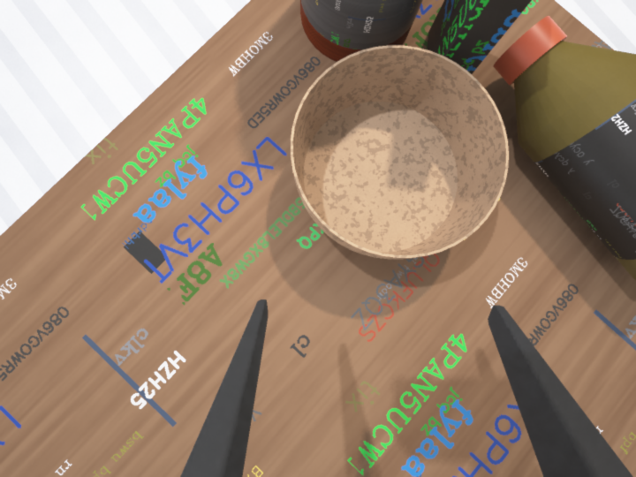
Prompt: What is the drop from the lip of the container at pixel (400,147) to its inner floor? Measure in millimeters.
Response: 40 mm

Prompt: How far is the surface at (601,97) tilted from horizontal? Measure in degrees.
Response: 26°

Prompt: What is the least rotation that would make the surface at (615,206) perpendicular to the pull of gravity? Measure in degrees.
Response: 70°

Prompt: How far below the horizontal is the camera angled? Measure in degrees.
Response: 83°

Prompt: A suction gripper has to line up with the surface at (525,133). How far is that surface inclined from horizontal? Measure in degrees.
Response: 82°

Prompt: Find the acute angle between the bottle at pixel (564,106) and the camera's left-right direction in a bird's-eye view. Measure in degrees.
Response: 52°

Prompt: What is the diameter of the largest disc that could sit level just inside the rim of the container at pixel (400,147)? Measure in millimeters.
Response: 93 mm

